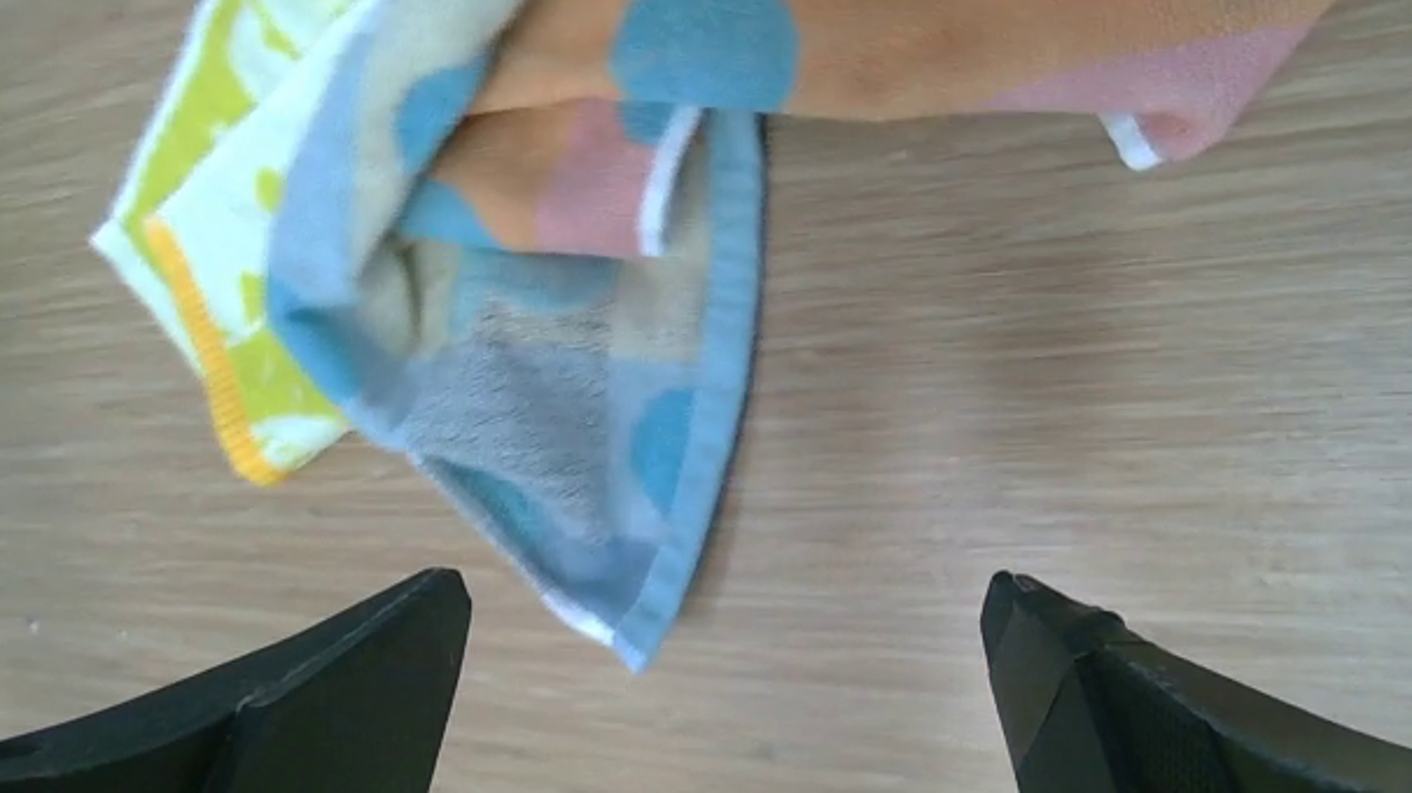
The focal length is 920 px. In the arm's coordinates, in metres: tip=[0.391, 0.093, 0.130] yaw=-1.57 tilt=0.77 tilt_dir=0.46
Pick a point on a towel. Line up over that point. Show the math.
Towel: at (514, 241)
Spot straight below the gripper: (894, 467)
Gap right in the image ≈ -0.115 m
Gap up in the image ≈ 0.062 m
Image right, in the arm's axes = (cos(yaw), sin(yaw)) = (cos(-1.57), sin(-1.57)) = (0.001, -1.000)
Image up, in the arm's axes = (-sin(yaw), cos(yaw)) = (1.000, 0.001)
Move = gap right * image right + gap up * image up = -0.115 * (0.001, -1.000) + 0.062 * (1.000, 0.001) = (0.062, 0.115) m
New position = tip + move = (0.391, 0.093) + (0.062, 0.115) = (0.453, 0.208) m
Distance to move = sqrt(0.062^2 + 0.115^2) = 0.131 m
Lined up to begin with (within 0.02 m)? 0.131 >= 0.02, so no
